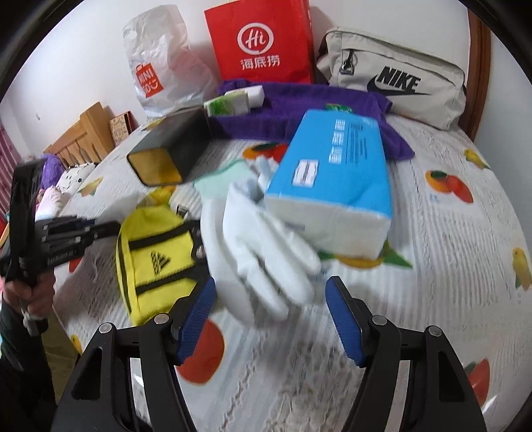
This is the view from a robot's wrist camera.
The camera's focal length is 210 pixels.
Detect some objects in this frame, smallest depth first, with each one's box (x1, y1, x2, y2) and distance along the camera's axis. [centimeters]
1. blue tissue box: [265, 110, 392, 259], 12.9 cm
2. white glove: [200, 180, 321, 325], 14.3 cm
3. yellow adidas bag: [116, 206, 208, 325], 15.5 cm
4. black box: [127, 107, 211, 187], 20.8 cm
5. purple towel: [209, 79, 414, 161], 35.9 cm

